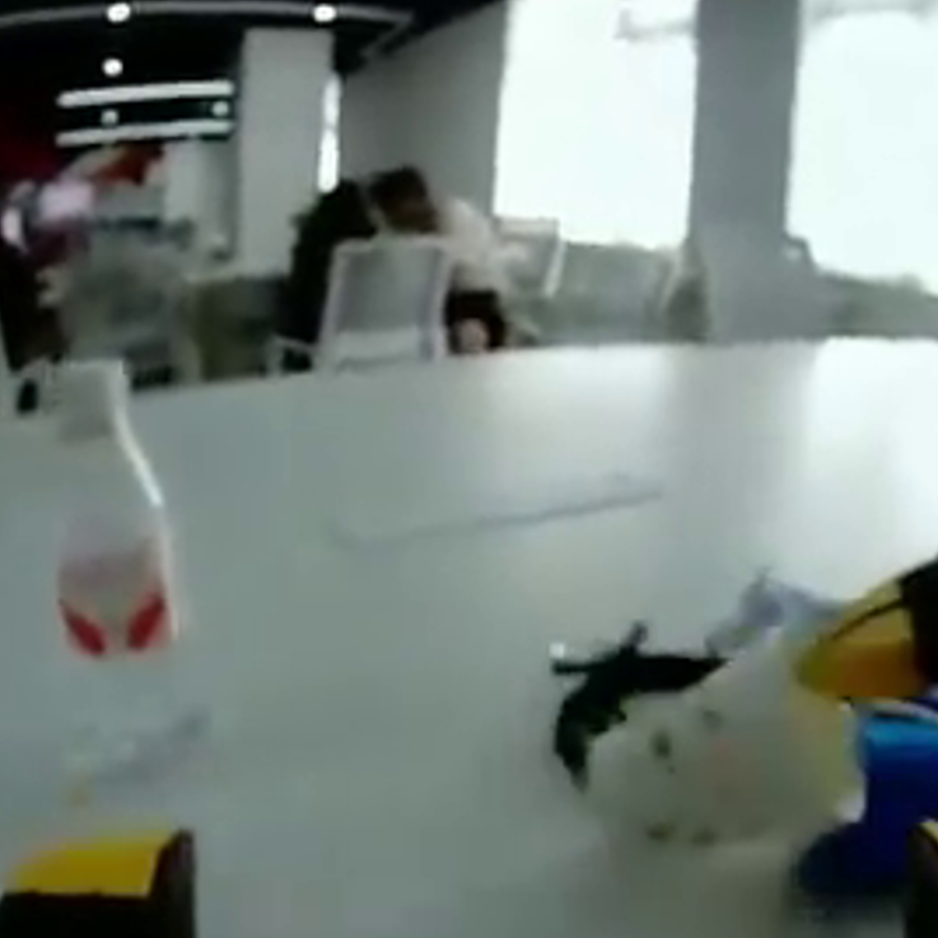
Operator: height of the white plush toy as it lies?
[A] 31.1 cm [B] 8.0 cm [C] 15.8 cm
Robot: B
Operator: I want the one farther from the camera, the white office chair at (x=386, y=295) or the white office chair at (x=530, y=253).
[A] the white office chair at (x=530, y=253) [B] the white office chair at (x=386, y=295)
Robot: A
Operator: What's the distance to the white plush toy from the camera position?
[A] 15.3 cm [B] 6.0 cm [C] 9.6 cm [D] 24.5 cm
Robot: D
